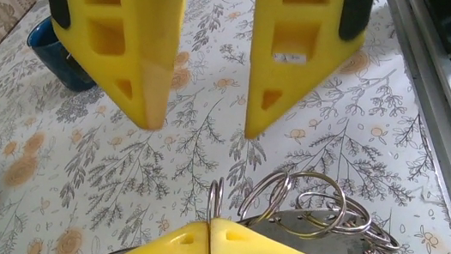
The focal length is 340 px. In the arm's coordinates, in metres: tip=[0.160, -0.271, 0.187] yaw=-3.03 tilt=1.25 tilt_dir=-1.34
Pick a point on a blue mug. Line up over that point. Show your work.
Blue mug: at (70, 69)
Where the gripper would land: below the image
Error right in the image ≈ -0.227 m
Error up in the image ≈ 0.307 m
Image right, in the arm's axes = (cos(yaw), sin(yaw)) = (cos(-3.03), sin(-3.03)) = (-0.994, -0.111)
Image up, in the arm's axes = (-sin(yaw), cos(yaw)) = (0.111, -0.994)
Move = error right × image right + error up × image up = -0.227 × (-0.994, -0.111) + 0.307 × (0.111, -0.994) = (0.260, -0.280) m
Goal = tip + move = (0.160, -0.271) + (0.260, -0.280) = (0.420, -0.551) m
Length of the move = √(0.260² + (-0.280)²) = 0.382 m
Already lined up (within 0.02 m)? 0.382 ≥ 0.02, so no
